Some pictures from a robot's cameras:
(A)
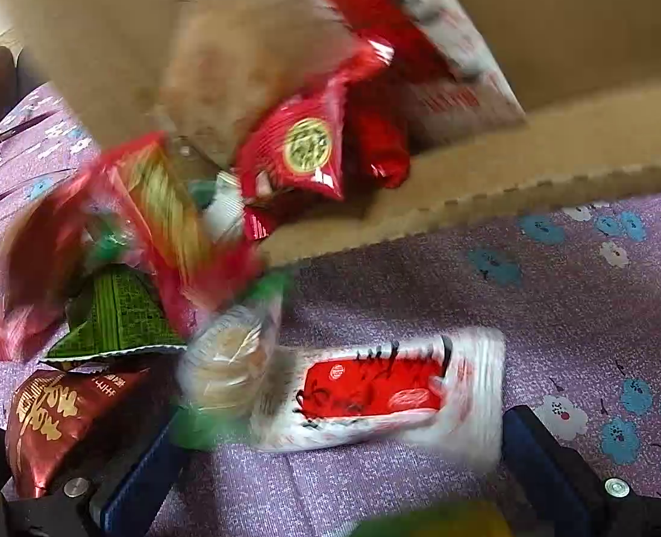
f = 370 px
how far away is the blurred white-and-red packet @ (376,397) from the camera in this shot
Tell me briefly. 4 inches.
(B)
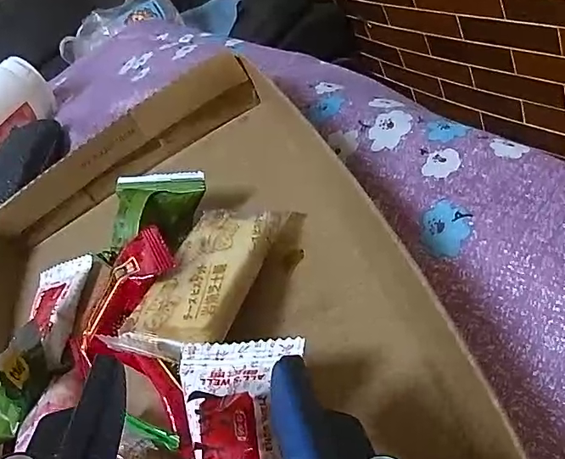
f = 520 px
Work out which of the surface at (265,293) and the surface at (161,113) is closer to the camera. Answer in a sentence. The surface at (265,293) is the nearer one.
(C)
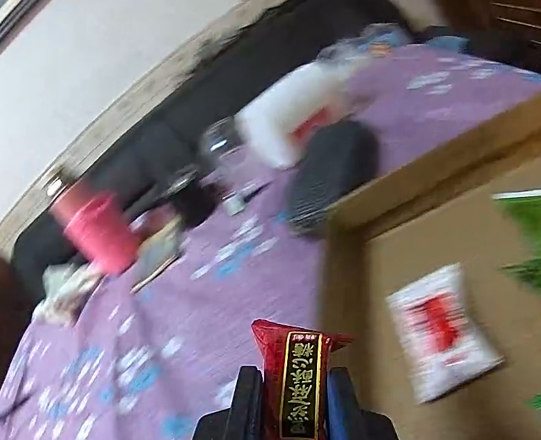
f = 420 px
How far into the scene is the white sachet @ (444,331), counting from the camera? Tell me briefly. About 7 inches from the camera.
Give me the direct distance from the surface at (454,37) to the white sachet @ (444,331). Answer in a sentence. I'd say 46 inches.
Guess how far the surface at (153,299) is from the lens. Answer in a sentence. The surface at (153,299) sits about 18 inches away.
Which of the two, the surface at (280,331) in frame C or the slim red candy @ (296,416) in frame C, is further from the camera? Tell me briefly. The surface at (280,331) in frame C, I'd say.
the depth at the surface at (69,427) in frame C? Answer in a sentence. I'd say 14 inches.
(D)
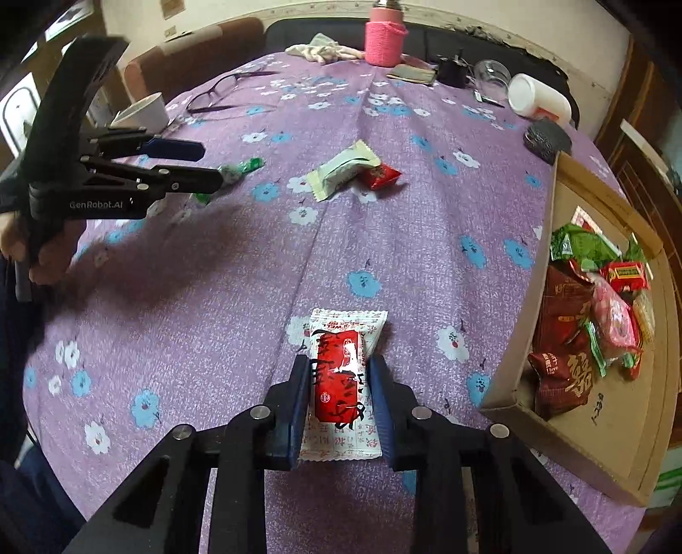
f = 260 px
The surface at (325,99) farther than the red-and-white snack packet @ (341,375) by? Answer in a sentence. It's 7 inches farther away.
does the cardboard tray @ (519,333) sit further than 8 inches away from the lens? No.
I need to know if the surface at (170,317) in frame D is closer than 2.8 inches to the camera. No.
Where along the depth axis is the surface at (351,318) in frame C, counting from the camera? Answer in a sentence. The depth is 9 inches.
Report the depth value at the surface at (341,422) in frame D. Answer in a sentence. It's roughly 4 inches from the lens.
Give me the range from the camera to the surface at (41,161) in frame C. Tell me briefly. Depth: 65 inches.
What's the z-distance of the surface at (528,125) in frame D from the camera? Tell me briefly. 11 inches.
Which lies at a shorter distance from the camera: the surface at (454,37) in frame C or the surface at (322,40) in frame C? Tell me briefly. The surface at (454,37) in frame C, it seems.
